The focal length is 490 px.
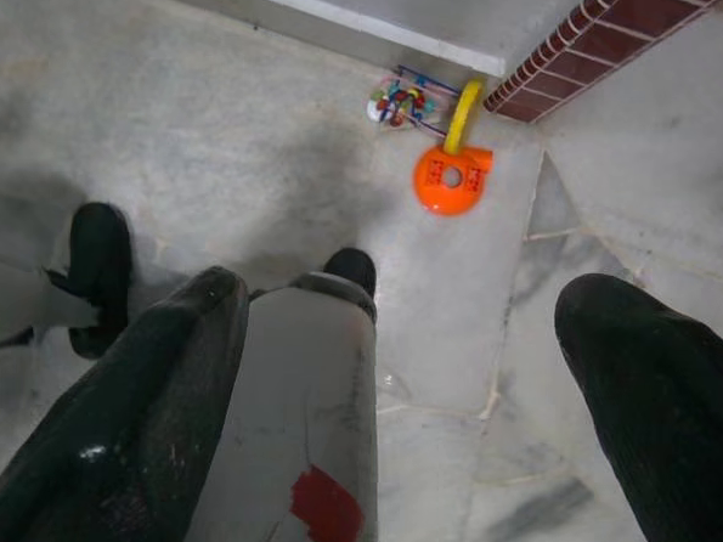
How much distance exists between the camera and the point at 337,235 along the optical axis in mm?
621

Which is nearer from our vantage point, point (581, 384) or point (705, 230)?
point (581, 384)

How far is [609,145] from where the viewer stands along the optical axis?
2.022 feet

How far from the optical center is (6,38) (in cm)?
59.5

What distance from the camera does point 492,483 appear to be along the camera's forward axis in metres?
0.66

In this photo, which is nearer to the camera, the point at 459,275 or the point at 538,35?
the point at 538,35

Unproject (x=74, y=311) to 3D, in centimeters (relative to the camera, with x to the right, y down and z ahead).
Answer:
(-33.4, 4.7, 56.7)

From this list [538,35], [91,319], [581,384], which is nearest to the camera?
[581,384]

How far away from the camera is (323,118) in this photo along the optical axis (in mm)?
607

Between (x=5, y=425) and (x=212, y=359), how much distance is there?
72.1cm

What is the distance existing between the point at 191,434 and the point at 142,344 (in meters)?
0.01

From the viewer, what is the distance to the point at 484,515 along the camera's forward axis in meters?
0.66

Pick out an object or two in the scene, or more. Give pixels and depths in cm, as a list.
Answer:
- orange toy [451,180]: 59.2 cm
- colourful bead toy [397,102]: 59.2 cm

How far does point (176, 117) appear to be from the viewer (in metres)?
0.61

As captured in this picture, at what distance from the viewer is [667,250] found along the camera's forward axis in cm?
63.5

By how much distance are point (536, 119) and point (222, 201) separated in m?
0.40

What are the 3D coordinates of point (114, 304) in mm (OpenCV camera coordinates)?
(-306, 41, 603)
